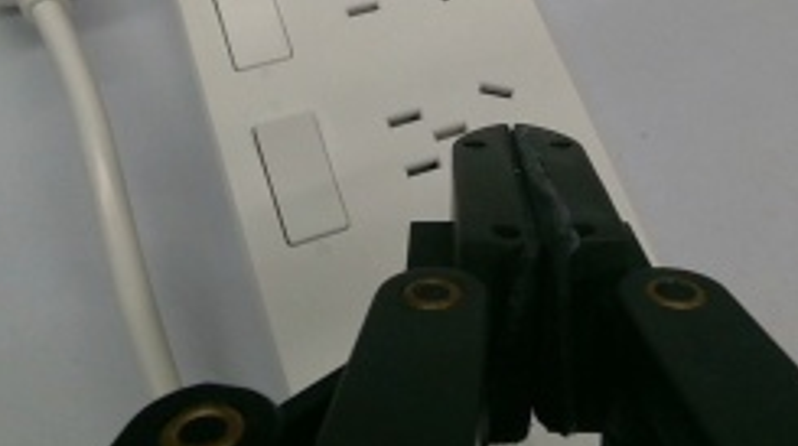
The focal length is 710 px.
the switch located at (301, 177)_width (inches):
0.5
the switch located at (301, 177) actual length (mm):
27
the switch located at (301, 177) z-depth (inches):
6.0
